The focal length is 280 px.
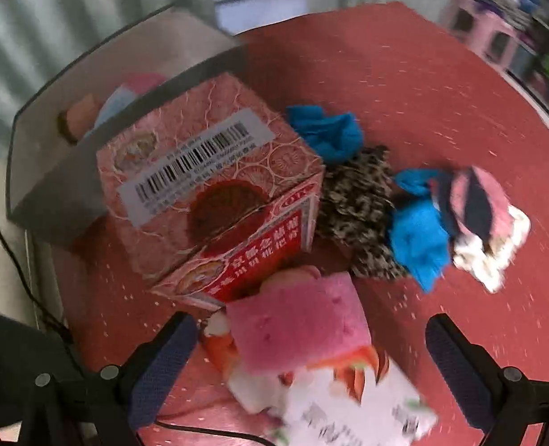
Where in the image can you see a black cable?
(228,434)

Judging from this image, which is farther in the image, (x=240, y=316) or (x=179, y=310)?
(x=179, y=310)

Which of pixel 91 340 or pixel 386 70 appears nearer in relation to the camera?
pixel 91 340

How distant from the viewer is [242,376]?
0.15 meters

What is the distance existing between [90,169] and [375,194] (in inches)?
9.58

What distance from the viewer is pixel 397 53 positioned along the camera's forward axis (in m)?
0.34

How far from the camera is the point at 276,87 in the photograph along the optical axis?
31.8 cm

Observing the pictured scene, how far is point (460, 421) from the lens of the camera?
16.0 centimetres

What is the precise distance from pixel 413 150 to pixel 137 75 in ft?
1.29

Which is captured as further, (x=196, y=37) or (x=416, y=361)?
(x=196, y=37)

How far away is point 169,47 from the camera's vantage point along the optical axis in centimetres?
33.1

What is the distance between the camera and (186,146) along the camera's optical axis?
0.426 ft

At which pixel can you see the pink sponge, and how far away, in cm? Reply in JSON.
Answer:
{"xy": [300, 327], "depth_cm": 15.2}

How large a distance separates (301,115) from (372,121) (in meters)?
0.10

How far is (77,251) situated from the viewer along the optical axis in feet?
0.83

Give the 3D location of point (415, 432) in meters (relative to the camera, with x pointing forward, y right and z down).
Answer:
(0.119, 0.084, 0.133)

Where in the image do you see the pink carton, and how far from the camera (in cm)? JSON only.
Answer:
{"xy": [213, 180], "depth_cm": 12.1}

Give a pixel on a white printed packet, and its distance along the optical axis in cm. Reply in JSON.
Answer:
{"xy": [352, 426], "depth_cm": 12.9}

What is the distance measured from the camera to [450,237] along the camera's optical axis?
199 mm

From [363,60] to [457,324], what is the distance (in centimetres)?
36.0

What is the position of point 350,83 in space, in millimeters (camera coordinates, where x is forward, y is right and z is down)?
(314, 92, -181)
